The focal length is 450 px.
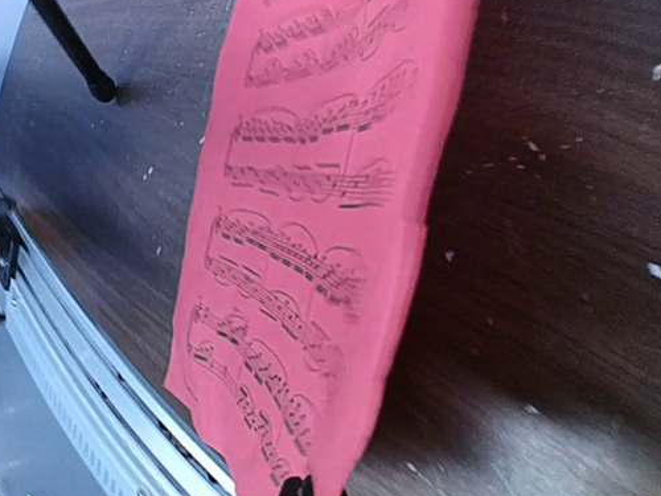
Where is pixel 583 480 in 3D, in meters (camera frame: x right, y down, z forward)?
(0.092, 0.082, 0.128)

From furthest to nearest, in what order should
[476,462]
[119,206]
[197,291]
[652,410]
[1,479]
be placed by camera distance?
[1,479], [119,206], [197,291], [476,462], [652,410]

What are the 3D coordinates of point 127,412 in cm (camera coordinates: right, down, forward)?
(-14.0, 11.4, 27.5)

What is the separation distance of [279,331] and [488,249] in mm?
84

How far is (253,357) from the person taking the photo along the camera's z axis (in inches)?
7.13

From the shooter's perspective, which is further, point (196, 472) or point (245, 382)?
point (196, 472)

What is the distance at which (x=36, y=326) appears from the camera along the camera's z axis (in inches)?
14.27

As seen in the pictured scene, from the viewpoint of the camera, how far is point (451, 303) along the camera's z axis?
160mm

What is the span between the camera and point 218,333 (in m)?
0.205

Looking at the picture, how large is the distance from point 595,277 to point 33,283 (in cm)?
45.4

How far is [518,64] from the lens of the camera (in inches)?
5.74

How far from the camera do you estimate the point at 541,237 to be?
0.142 meters

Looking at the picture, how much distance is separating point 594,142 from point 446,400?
10.7 centimetres

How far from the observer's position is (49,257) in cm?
35.2

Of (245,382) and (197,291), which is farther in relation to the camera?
(197,291)

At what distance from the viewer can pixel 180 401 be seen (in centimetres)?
24.4

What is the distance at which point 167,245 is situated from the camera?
25.0 cm

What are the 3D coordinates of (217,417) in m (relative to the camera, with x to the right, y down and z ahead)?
(-0.054, 0.081, 0.200)

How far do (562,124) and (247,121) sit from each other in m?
0.139

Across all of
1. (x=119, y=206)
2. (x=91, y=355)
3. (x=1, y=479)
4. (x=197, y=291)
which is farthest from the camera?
(x=1, y=479)

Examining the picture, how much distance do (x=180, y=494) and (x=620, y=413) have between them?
248 mm

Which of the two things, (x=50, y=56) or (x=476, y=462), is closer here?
(x=476, y=462)

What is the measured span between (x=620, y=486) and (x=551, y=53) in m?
0.156
